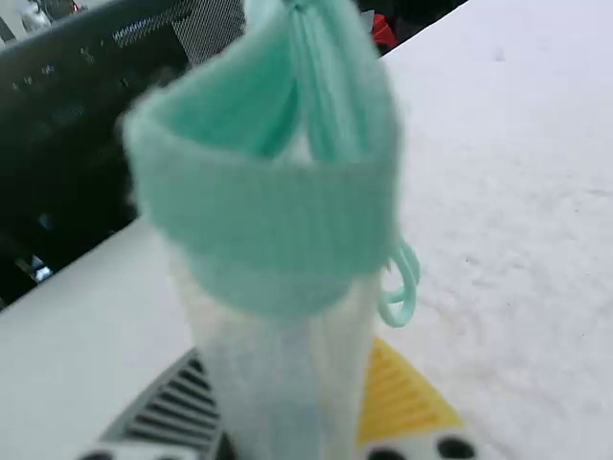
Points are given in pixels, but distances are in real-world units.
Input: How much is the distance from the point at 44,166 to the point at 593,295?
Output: 56.5 centimetres.
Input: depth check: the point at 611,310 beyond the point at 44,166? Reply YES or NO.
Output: NO.
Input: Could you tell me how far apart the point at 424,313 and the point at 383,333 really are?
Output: 2.9 centimetres.
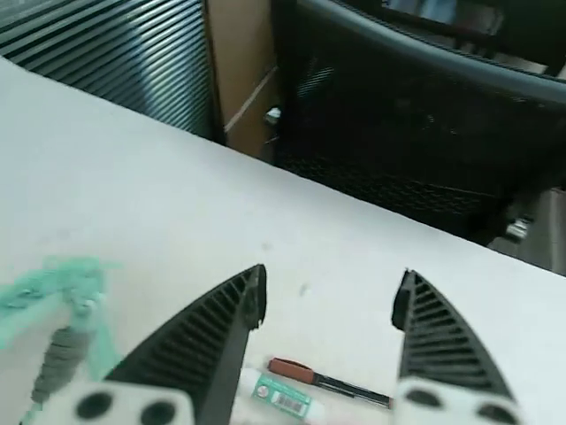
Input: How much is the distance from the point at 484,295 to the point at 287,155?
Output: 42.9 centimetres.
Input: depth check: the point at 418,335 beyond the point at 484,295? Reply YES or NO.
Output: NO.
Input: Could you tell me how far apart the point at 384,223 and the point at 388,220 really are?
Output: 0.8 centimetres.
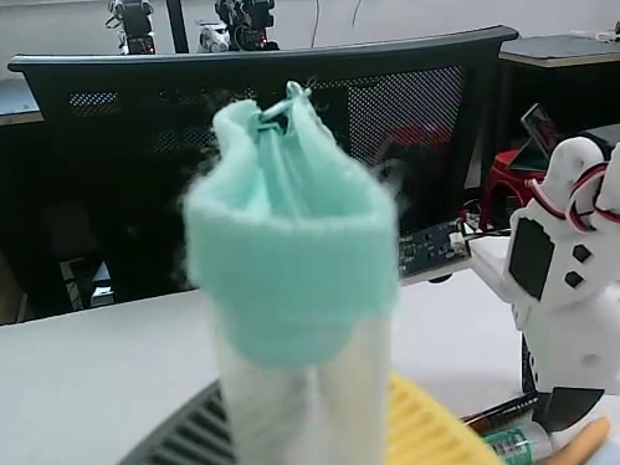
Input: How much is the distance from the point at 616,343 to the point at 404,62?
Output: 33.6 centimetres.
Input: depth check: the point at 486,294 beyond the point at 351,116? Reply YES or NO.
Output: NO.
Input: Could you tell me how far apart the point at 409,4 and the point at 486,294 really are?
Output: 192.5 centimetres.
